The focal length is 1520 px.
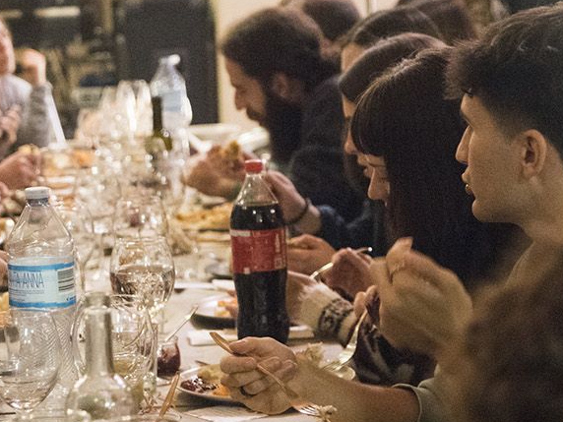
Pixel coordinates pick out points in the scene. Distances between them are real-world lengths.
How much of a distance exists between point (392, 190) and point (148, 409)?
2.74ft

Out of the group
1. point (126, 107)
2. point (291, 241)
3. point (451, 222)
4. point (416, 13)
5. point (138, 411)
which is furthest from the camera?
point (126, 107)

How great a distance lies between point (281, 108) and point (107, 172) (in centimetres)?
85

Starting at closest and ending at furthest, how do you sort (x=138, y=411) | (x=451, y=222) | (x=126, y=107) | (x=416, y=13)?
1. (x=138, y=411)
2. (x=451, y=222)
3. (x=416, y=13)
4. (x=126, y=107)

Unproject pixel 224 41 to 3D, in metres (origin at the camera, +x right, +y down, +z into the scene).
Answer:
(-0.19, -0.55, 5.05)

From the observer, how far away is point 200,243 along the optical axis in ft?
14.4

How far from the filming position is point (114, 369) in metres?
2.24

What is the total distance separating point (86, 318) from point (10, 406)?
0.33 m

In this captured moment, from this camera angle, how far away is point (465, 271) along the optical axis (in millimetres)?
2854

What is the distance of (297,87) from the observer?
5112 millimetres

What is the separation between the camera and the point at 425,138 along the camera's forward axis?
9.38ft

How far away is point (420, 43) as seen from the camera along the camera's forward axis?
11.7 ft

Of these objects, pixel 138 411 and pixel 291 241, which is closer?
pixel 138 411

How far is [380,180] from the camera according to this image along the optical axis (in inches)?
118

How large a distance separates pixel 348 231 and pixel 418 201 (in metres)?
1.49

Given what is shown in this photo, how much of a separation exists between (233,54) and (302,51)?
0.22 m

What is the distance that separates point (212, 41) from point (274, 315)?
695cm

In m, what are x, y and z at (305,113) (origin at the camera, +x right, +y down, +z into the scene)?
(0.08, -0.31, 5.01)

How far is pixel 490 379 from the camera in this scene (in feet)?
3.39

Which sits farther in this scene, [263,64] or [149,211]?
[263,64]

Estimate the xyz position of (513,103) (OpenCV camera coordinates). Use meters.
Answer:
(0.35, -0.16, 2.41)

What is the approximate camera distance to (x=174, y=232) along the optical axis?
413 centimetres

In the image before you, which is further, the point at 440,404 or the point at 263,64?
the point at 263,64
